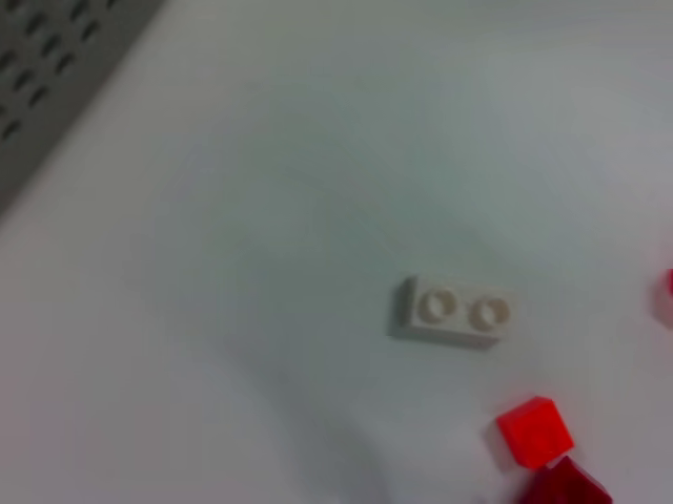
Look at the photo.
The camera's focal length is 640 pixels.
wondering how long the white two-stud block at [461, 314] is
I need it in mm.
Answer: 29mm
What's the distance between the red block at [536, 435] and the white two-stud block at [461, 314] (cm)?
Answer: 4.2cm
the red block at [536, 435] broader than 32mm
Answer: No
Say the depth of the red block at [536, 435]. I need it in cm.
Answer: 18.9cm
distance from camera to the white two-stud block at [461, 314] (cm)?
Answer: 18.8cm
